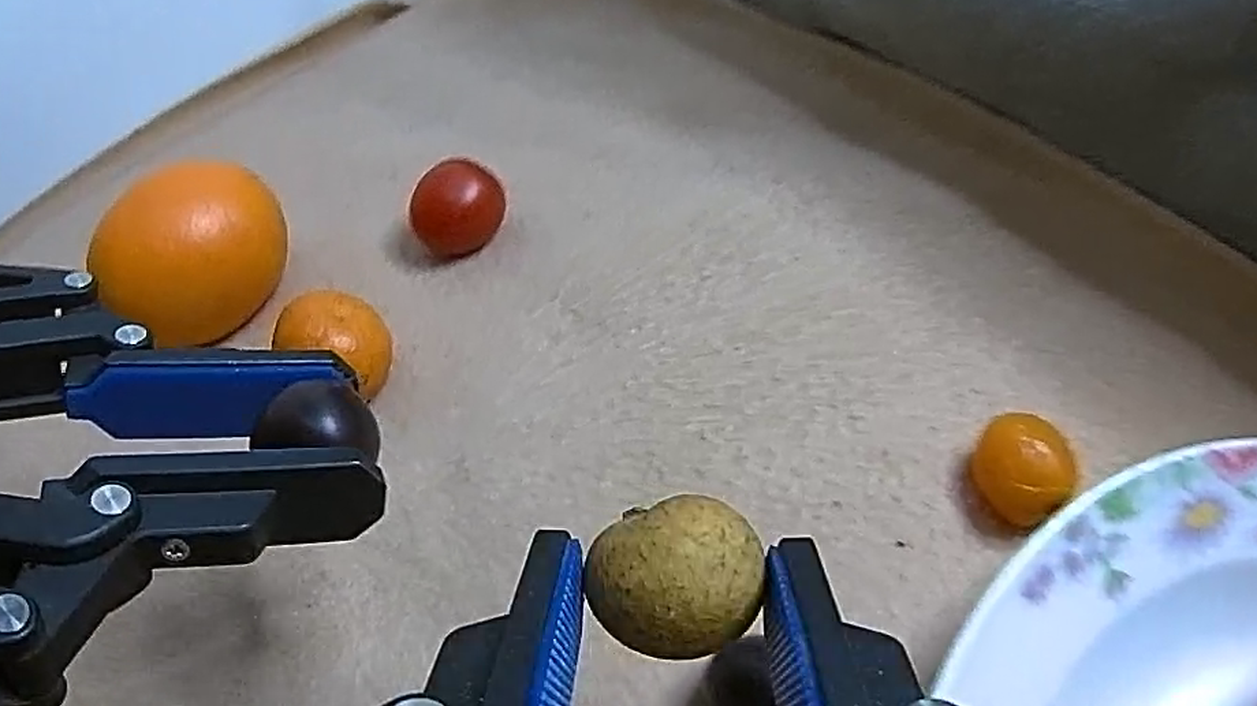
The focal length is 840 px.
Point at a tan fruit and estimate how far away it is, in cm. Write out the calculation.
Location: (675, 572)
Opposite edges: (674, 496), (674, 658)
Span in pixels = 658 - 496 = 162 px
Physical span ≈ 2.3 cm
Depth = focal length × physical span / span in pixels = 840 × 2.3 / 162 = 11.9 cm
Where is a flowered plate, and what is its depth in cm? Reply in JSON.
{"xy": [1153, 616], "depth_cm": 15.3}
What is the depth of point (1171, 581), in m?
0.155
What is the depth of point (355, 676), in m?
0.182
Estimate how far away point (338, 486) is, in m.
0.134
